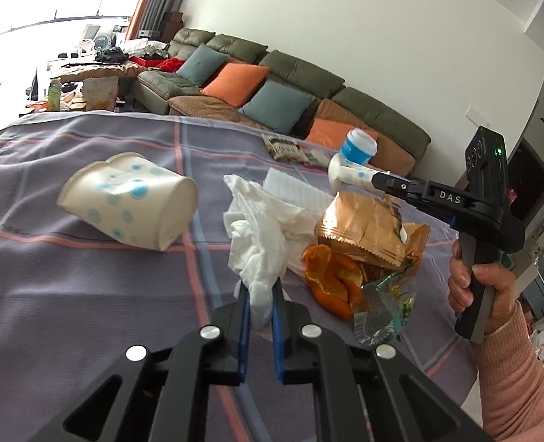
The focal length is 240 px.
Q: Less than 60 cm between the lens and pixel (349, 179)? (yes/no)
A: yes
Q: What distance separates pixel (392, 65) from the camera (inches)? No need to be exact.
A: Approximately 50 in.
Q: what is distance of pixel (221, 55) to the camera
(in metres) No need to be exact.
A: 1.67 m or so.
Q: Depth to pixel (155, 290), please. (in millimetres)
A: About 131 mm.
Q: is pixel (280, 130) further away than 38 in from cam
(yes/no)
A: yes
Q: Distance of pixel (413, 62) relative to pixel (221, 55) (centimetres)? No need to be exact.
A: About 151 cm apart.
